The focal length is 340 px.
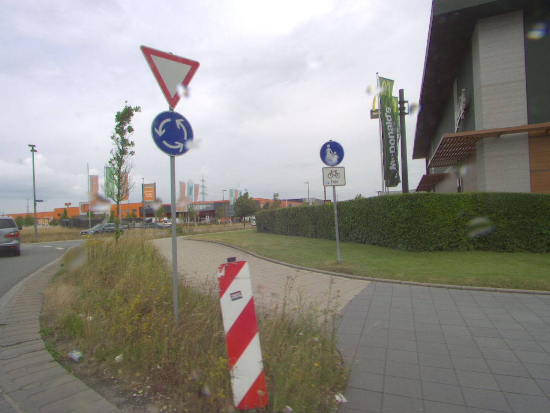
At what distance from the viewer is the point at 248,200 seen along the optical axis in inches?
1850

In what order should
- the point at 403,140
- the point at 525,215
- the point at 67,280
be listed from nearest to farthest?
the point at 67,280, the point at 525,215, the point at 403,140

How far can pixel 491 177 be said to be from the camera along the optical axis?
1403 centimetres

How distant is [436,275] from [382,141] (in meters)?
17.6

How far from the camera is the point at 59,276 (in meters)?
8.06

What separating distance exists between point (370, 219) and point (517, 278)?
6.00 m

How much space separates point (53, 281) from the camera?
7.39 meters

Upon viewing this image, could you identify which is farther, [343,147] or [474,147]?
[474,147]

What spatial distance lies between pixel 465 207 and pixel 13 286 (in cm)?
1111

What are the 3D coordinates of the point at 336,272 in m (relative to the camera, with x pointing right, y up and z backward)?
(1.38, -1.41, -7.52)

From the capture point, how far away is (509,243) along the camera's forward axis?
29.4 ft

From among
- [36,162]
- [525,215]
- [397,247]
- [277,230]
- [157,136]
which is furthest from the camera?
[36,162]

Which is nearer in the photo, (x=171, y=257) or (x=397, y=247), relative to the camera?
(x=397, y=247)

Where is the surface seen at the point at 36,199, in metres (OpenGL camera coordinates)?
(-18.32, 0.51, -25.92)

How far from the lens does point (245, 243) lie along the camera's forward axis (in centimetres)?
1429

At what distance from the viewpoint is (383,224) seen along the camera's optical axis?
1118cm

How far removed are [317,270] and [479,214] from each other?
5.05 metres

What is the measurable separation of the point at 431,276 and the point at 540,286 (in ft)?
5.41

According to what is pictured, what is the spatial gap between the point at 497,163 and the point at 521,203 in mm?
6163

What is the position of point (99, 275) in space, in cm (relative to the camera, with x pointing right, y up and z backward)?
(-394, -149, -756)

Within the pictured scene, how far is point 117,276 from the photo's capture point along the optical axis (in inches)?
302

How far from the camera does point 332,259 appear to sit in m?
8.99

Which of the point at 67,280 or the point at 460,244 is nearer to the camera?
the point at 67,280
